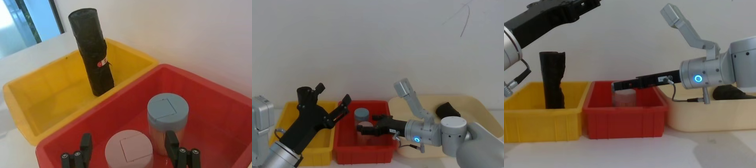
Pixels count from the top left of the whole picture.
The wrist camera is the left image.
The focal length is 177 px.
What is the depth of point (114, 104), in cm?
26.5
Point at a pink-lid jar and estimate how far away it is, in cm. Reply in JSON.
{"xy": [128, 152], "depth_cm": 17.9}
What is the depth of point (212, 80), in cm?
32.1
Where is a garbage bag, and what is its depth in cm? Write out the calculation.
Pixel: (92, 52)
Edges: (80, 55), (107, 46)
Size in pixels = √((107 − 80)² + (55 − 46)²) = 28 px
True size ≈ 4.8 cm
Distance = focal length × true size ÷ size in pixels = 177 × 4.8 ÷ 28 = 30.3 cm
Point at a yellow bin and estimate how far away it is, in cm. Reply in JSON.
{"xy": [44, 93], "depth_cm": 38.1}
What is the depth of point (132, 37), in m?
0.44
